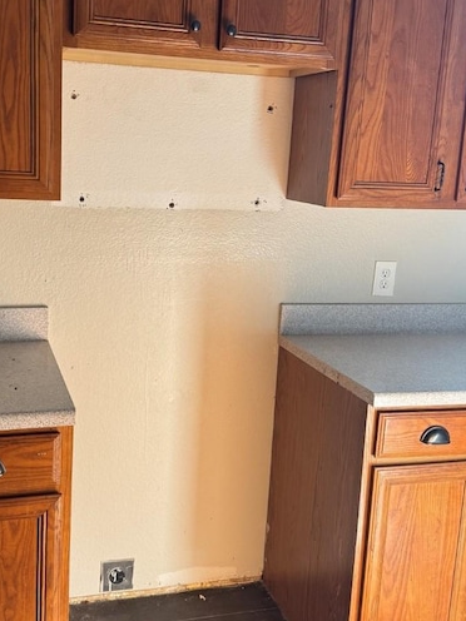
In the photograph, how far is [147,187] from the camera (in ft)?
7.22

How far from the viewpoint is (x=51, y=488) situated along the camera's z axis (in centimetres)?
171

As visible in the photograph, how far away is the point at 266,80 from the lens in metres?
2.26

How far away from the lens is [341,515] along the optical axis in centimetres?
210

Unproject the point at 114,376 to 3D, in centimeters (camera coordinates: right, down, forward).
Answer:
(-37, 20, 231)

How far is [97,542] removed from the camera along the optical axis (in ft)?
7.90

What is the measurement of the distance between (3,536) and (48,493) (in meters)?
0.14

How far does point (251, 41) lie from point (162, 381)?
105 centimetres

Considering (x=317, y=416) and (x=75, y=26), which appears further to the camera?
(x=317, y=416)

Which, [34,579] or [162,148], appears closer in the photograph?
[34,579]

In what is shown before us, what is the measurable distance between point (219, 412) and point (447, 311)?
33.3 inches

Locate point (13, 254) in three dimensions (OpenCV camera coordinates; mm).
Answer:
(-628, -159, 2112)

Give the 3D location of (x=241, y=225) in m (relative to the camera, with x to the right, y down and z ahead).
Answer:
(0.02, -0.26, 2.34)

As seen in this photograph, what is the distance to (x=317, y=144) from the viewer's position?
2147 millimetres

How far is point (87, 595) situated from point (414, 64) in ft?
6.20

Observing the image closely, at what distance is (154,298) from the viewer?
2.30 metres

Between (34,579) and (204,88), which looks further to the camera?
(204,88)

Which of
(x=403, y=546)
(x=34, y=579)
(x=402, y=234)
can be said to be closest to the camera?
(x=34, y=579)

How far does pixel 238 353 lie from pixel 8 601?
1038 millimetres

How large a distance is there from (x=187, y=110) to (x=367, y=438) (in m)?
1.06

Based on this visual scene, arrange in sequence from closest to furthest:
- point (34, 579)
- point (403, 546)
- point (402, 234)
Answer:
point (34, 579), point (403, 546), point (402, 234)

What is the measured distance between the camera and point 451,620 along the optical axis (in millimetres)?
2173

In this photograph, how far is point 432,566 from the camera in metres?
2.12
